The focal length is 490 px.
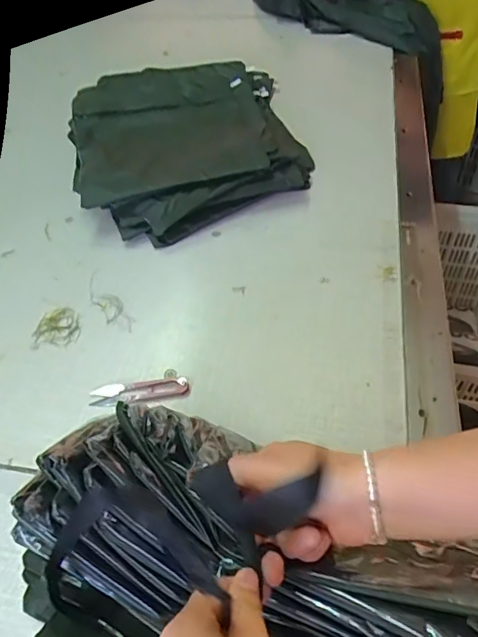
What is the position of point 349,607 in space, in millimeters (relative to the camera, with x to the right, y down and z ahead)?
(68, 177, 302)

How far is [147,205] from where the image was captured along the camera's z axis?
26.21 inches

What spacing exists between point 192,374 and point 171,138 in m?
0.39

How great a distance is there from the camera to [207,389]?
20.49 inches

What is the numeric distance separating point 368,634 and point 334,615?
0.02 m

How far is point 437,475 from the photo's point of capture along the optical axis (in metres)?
0.28

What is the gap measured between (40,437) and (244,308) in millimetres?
265

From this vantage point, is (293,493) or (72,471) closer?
(293,493)

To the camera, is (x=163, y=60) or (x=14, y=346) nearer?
(x=14, y=346)

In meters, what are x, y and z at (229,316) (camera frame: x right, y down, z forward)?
(-0.011, -0.002, 0.586)

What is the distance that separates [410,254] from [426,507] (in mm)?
413

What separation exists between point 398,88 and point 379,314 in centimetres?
67.0

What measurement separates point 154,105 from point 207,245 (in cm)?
32.8

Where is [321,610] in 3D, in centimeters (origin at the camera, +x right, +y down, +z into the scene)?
(5.2, 18.4, 31.0)

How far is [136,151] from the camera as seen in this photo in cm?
72.2

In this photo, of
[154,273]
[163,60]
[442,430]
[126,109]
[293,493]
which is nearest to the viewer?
[293,493]

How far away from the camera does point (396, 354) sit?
1.757 ft

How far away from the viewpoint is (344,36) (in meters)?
1.13

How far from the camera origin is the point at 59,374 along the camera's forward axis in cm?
54.2

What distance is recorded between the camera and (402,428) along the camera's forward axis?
48.0 cm

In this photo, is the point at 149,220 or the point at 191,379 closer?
the point at 191,379

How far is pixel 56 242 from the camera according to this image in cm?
68.2

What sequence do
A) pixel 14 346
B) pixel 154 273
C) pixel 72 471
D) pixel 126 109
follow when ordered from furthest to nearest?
pixel 126 109, pixel 154 273, pixel 14 346, pixel 72 471
